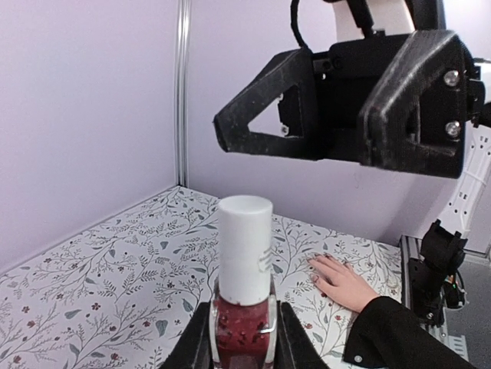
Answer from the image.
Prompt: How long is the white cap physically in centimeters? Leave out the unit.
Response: 3.2

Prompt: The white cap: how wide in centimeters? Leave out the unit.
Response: 1.4

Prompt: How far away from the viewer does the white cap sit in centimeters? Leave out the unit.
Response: 6.5

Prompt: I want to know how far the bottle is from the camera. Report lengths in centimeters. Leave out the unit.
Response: 7.0

